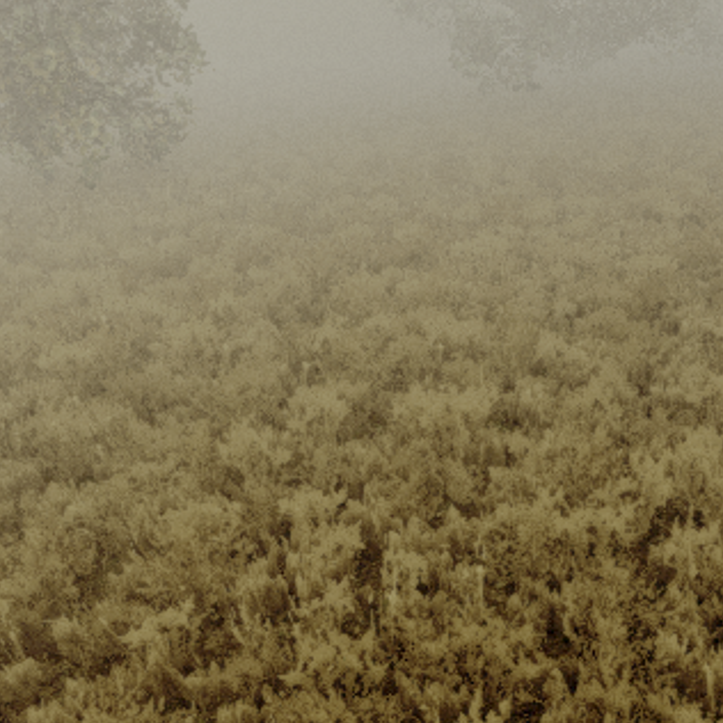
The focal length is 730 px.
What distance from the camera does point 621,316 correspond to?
795 cm

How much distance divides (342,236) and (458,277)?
318 centimetres

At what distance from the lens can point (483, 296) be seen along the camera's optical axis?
977cm

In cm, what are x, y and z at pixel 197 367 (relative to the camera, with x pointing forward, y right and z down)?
(886, -183, 13)

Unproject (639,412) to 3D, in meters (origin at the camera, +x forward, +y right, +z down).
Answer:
(6.64, 2.64, 0.49)

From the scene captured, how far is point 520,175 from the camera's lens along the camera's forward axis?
53.6 feet

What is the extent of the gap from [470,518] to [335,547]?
50.6 inches

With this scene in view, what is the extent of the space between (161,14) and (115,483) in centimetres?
1631

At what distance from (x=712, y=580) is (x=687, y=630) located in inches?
14.4

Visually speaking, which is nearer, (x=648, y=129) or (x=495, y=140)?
(x=648, y=129)

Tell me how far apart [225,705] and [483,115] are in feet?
88.4

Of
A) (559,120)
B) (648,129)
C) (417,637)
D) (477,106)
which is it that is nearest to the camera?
(417,637)

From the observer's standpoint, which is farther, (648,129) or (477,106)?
(477,106)

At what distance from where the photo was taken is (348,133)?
2559 cm

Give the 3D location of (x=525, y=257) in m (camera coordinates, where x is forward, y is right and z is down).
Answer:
(11.85, 2.67, -1.61)

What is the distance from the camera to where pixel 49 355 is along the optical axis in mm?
9272

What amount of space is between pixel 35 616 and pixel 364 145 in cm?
1879

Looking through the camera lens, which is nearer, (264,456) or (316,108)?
(264,456)

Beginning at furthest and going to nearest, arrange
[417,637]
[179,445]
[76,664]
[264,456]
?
[179,445]
[264,456]
[76,664]
[417,637]

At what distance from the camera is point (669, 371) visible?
7020 millimetres

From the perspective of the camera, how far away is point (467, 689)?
3.88m
